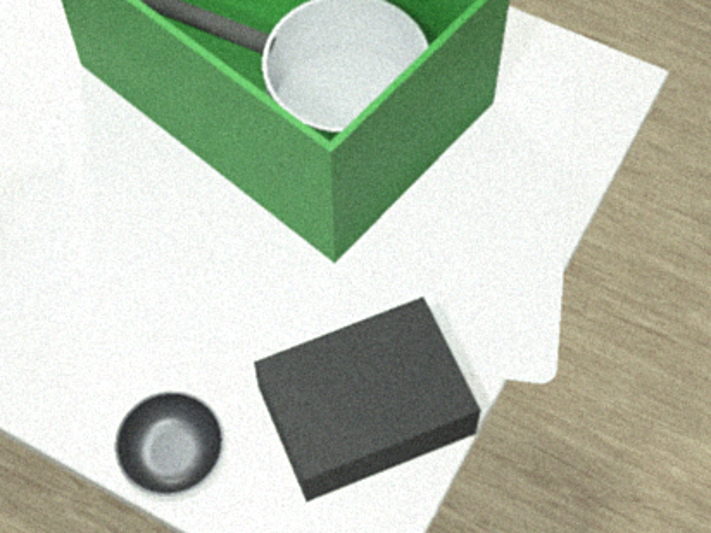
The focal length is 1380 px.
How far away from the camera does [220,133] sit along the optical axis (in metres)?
1.371

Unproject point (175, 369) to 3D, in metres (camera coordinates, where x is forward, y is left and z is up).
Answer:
(1.359, 0.178, -0.102)

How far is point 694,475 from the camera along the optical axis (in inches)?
81.37

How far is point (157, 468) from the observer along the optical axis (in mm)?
1310

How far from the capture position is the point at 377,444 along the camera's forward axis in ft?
4.113

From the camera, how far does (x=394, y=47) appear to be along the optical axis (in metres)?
1.484

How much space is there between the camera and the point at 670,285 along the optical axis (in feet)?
7.237

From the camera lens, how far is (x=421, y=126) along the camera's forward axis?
1360mm

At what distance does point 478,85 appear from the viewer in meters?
1.420

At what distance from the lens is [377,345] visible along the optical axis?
51.05 inches
